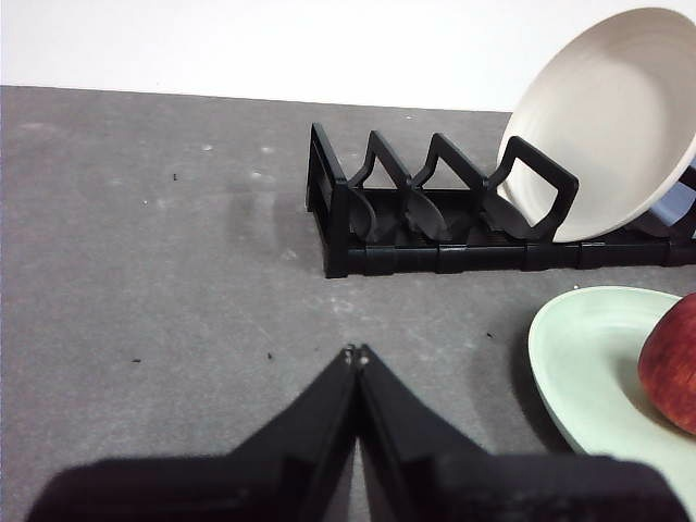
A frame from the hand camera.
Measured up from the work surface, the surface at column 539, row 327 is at 2.4 cm.
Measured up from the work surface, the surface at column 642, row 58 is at 15.7 cm.
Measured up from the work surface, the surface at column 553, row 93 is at 11.0 cm.
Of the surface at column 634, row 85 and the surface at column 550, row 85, the surface at column 634, row 85 is higher.
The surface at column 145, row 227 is 0.0 cm above the work surface.
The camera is 21.5 cm above the work surface.
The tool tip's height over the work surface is 12.0 cm.
